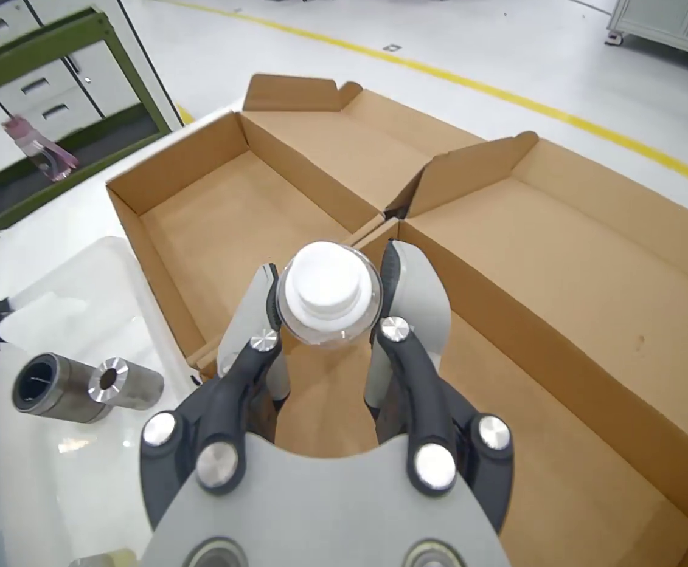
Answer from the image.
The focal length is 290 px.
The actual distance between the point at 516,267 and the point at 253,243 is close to 28.5 cm.
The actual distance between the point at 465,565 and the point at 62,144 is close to 140.6 cm.
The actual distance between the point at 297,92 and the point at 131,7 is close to 613.0 cm.
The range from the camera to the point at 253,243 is 35.8 cm.
